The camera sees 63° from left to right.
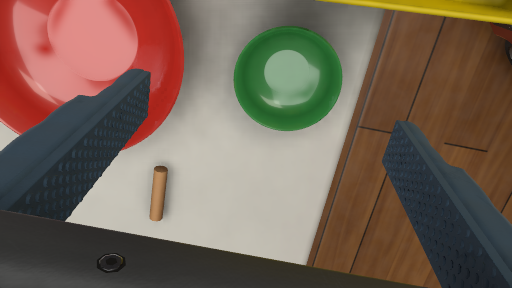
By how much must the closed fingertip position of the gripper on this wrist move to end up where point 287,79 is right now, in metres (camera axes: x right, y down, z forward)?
(0.021, -0.045, 0.166)

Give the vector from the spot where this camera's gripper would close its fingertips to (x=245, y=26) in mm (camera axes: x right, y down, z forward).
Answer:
(-16, -89, 155)

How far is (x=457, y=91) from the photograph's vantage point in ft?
3.760

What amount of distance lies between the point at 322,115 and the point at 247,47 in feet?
0.282

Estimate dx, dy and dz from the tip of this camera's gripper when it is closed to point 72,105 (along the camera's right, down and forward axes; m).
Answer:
(-0.072, -0.001, -0.059)

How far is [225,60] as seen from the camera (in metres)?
0.376

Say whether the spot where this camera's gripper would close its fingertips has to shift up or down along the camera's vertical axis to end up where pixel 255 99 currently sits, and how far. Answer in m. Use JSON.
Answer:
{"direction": "up", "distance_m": 0.027}

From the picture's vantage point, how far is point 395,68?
1126mm

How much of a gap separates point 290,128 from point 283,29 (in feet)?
0.278

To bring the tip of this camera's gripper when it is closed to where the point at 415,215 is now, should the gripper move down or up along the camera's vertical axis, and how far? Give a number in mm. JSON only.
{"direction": "down", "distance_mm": 41}

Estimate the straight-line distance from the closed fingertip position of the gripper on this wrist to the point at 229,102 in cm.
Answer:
18.9

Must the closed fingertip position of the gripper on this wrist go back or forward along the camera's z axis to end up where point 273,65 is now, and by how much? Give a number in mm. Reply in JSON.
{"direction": "forward", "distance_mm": 161}

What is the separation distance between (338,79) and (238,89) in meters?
0.084

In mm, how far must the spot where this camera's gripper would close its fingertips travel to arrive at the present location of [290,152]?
207

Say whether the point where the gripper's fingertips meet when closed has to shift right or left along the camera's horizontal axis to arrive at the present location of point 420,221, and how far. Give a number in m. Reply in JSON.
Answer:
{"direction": "right", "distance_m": 0.055}

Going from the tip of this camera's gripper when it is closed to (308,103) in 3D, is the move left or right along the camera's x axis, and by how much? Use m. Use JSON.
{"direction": "right", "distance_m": 0.040}

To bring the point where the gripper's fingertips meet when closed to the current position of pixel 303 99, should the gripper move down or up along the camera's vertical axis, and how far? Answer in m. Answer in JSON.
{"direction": "up", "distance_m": 0.027}

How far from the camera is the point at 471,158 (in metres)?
1.230

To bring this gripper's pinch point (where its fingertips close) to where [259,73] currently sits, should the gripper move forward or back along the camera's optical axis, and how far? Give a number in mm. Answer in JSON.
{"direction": "forward", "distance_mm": 163}

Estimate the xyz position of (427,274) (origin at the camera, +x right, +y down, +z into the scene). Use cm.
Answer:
(58.5, 44.5, 142.2)
